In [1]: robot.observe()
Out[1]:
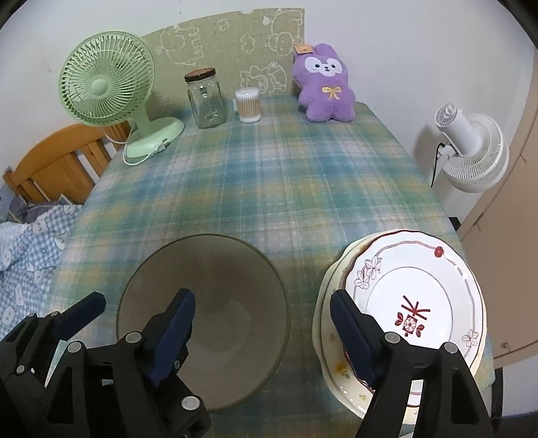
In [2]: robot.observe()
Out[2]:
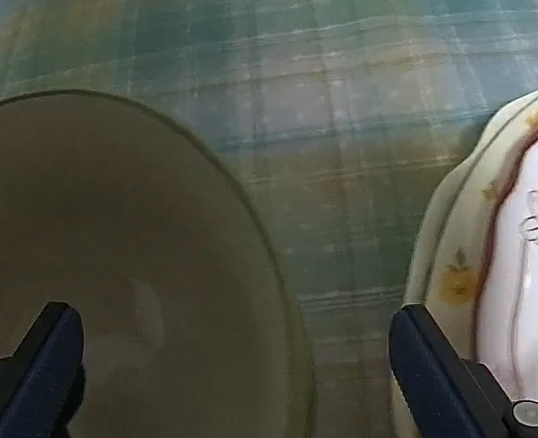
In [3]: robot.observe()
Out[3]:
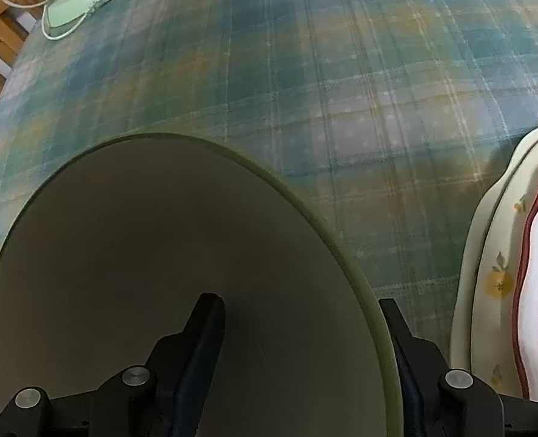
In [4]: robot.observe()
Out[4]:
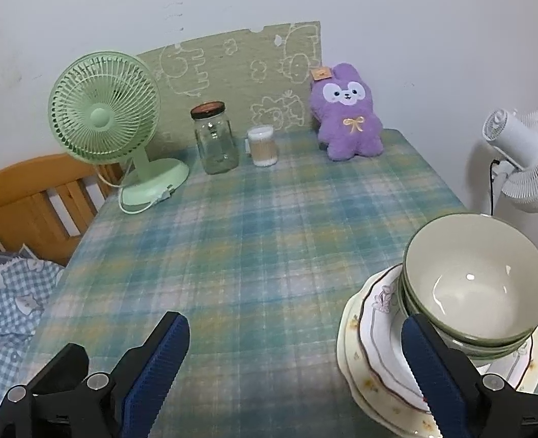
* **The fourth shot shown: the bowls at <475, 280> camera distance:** 22.9 centimeters
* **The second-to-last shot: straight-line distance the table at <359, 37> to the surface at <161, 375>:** 23.0 centimeters
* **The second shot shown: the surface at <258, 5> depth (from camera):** 24.3 centimeters
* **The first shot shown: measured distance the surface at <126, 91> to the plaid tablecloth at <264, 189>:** 32.5 centimeters
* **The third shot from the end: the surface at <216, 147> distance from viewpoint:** 21.5 centimeters
